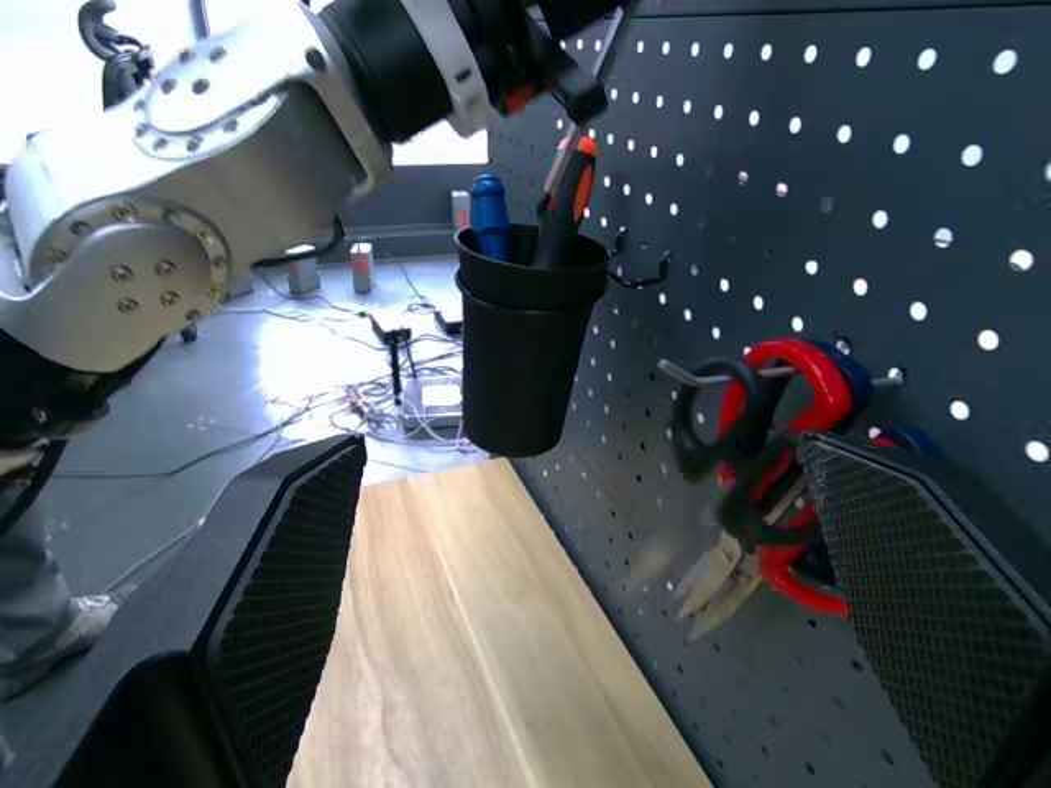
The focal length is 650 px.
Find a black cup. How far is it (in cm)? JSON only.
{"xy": [527, 316], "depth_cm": 31.5}
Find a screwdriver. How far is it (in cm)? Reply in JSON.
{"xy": [560, 217], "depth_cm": 32.6}
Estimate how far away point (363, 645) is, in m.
0.452
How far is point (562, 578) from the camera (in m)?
0.507
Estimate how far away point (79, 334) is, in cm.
20.0
